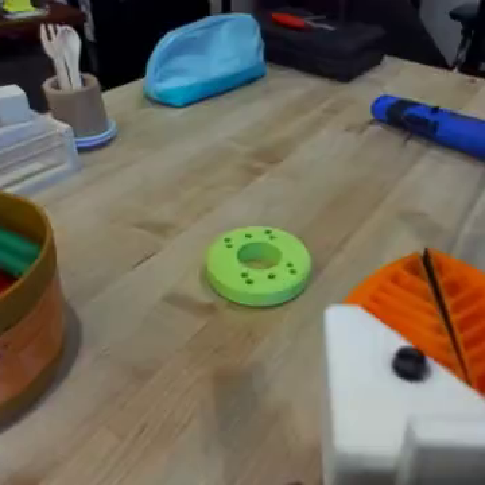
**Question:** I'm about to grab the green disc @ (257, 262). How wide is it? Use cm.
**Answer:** About 8.6 cm

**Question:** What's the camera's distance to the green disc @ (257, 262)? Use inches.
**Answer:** About 17.1 in

